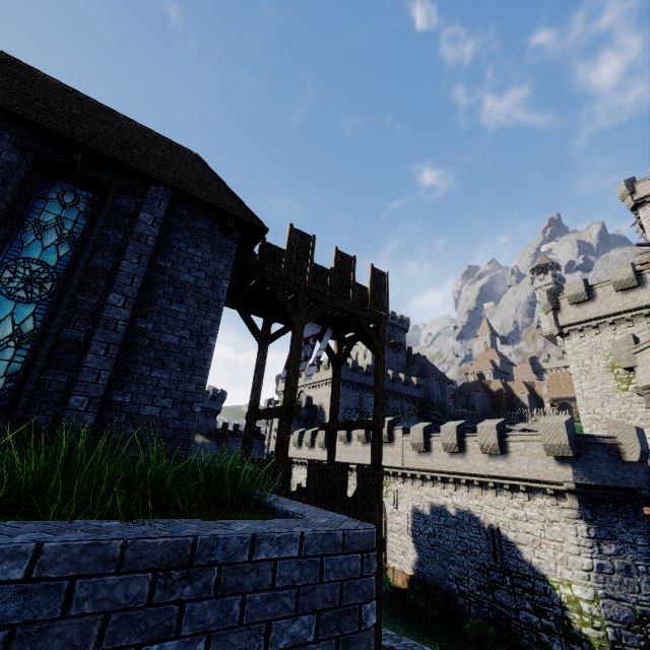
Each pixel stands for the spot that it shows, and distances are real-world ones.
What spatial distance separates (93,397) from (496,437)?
73.4ft

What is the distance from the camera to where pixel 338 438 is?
3525cm

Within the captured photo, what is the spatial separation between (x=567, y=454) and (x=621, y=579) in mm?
5954

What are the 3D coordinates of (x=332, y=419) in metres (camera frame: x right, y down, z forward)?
(0.34, 4.18, 14.32)

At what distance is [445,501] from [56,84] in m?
29.1

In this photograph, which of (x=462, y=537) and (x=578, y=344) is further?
(x=578, y=344)

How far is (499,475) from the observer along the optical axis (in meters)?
20.7

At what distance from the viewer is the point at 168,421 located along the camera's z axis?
21.3 feet

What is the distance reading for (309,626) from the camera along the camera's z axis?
8.30 ft

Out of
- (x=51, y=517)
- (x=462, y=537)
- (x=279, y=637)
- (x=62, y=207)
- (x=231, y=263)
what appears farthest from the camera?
(x=462, y=537)

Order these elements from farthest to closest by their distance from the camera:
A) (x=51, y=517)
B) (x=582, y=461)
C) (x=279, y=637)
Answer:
(x=582, y=461)
(x=51, y=517)
(x=279, y=637)

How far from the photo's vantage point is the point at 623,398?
2286 centimetres

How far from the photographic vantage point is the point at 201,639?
2.13m

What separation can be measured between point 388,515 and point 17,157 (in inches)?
1219

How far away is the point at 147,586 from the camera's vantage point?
2.06 meters

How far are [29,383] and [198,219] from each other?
4823mm

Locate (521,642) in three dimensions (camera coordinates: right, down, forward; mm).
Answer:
(10799, 17441, 17859)

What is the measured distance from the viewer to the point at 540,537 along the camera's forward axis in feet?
60.5

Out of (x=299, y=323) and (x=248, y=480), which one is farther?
(x=299, y=323)

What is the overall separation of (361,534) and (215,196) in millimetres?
8120

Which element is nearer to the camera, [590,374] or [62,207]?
[62,207]

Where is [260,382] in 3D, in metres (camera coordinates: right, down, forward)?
(-2.56, 2.28, 12.91)

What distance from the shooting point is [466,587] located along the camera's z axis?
20938mm
